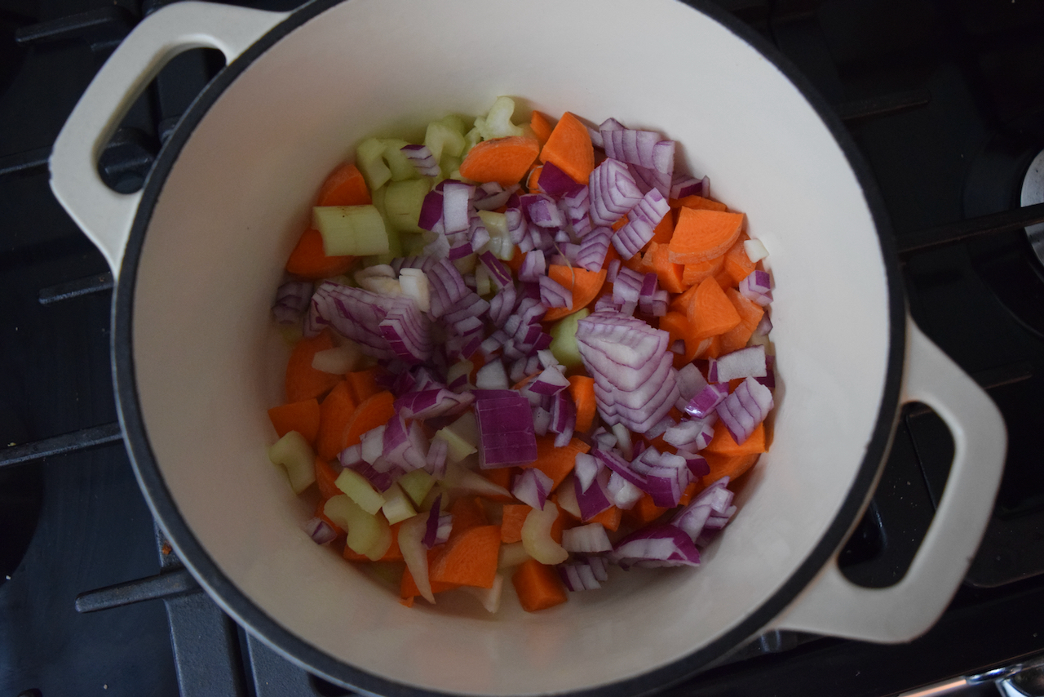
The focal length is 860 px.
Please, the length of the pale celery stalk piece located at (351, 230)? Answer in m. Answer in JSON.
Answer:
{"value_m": 0.032}
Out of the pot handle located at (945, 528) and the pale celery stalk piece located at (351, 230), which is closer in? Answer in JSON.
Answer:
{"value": "pot handle"}
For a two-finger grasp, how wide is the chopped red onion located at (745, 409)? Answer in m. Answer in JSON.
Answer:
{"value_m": 0.017}
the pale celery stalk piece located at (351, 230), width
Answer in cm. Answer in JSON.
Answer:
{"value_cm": 2.1}
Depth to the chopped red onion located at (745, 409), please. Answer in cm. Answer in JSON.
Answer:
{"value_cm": 33.8}
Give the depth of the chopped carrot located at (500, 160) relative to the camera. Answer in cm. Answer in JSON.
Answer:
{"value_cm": 36.4}
